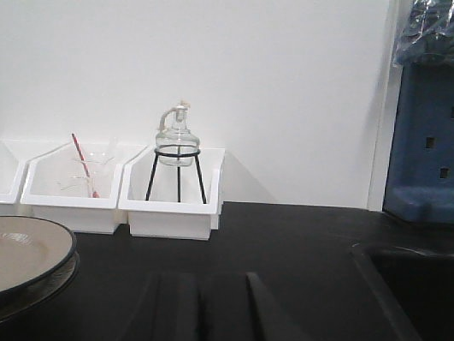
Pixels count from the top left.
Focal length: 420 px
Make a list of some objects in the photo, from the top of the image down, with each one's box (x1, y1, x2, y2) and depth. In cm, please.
glass jug: [156, 100, 200, 167], 70.9 cm
white plastic bin: [21, 141, 145, 234], 74.4 cm
white plastic bin: [119, 147, 225, 240], 66.9 cm

